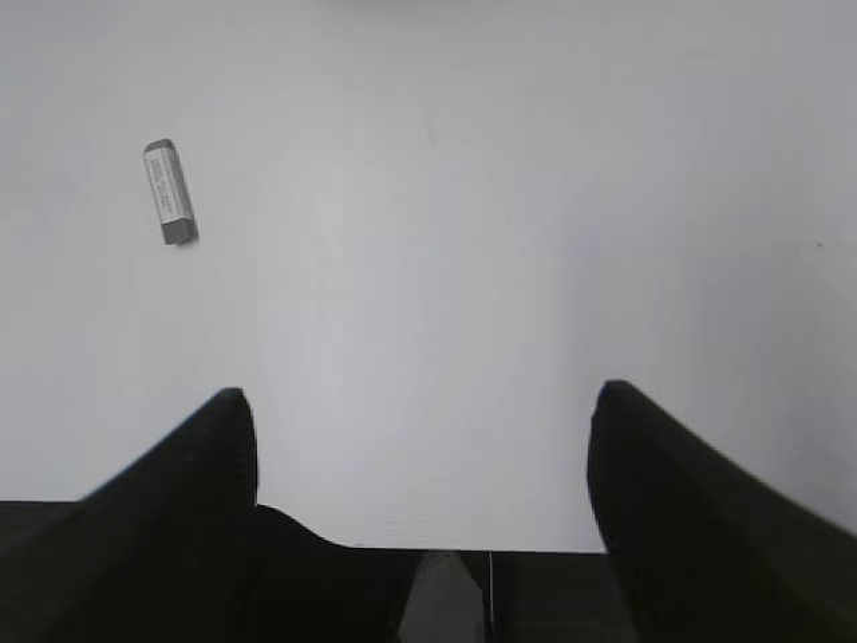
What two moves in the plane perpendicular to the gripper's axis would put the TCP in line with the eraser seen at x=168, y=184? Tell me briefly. Go 5.7 inches left and 1.1 inches down.
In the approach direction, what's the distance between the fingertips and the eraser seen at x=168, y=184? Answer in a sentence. Projected onto the approach axis, the distance from the fingertips to the eraser seen at x=168, y=184 comes to 11.2 inches.
